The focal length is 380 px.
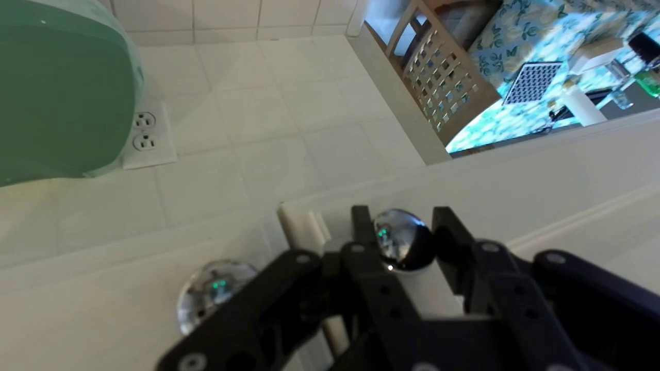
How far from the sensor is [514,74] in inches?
59.90

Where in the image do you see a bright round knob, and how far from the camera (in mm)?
(399, 241), 166 mm

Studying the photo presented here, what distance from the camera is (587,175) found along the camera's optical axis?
0.256m

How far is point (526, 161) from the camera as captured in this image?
24.5 centimetres

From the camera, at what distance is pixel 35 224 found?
41.5 centimetres

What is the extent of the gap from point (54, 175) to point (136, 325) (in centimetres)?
39.7

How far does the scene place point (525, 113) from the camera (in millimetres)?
1862

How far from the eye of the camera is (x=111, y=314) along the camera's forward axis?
13.1 centimetres

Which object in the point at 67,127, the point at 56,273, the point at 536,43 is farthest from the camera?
the point at 536,43

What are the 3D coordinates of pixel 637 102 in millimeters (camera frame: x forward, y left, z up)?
(2408, -1945, 534)

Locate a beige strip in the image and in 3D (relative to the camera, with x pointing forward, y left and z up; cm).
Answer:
[294, 227], at (17.1, 1.7, -1.9)

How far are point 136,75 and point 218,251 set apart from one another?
32.5 centimetres

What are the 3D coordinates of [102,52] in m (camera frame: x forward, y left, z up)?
(0.353, 0.213, 0.125)

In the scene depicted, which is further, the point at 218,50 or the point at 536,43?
the point at 536,43

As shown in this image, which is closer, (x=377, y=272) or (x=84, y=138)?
(x=377, y=272)

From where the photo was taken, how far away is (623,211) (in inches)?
9.77

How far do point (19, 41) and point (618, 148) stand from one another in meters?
0.484

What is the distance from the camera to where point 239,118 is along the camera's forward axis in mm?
570

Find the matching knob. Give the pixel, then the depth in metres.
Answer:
[211, 293], 0.131 metres

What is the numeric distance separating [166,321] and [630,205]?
287 mm
